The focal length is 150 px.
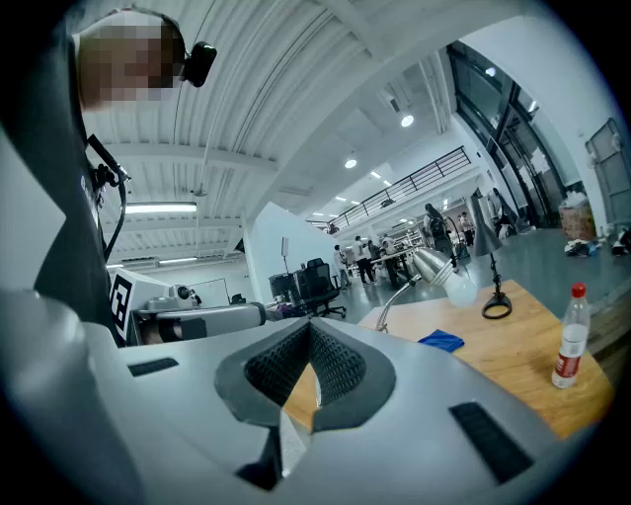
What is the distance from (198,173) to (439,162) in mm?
6640

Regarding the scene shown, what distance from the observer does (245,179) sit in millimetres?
2080

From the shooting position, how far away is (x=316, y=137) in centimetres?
145.4

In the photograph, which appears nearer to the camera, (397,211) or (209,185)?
(209,185)

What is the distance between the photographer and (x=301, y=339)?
9.4 centimetres

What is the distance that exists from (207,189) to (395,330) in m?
2.880

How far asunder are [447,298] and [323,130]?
1921mm

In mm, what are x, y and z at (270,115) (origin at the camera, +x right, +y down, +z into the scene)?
(-495, -1503, 1230)

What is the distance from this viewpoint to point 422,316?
0.710 metres

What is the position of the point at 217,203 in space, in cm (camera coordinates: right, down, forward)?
(-182.6, -91.5, 239.7)

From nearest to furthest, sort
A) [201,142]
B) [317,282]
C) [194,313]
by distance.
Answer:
1. [194,313]
2. [201,142]
3. [317,282]

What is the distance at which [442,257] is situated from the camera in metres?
0.212

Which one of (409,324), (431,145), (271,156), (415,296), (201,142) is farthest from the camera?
(431,145)

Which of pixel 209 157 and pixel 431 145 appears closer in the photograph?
pixel 209 157

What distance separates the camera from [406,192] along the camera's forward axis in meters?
4.830

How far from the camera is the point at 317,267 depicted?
9.801 feet

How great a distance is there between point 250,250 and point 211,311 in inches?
127.48

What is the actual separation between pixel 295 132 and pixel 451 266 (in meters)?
2.020

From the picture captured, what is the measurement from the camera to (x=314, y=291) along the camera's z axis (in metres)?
2.837

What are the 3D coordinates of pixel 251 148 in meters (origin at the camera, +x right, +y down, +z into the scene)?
(-0.833, -1.346, 1.600)

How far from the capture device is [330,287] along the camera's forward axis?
2.919m

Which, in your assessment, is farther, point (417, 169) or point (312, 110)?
point (417, 169)

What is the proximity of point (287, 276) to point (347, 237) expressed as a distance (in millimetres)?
3366
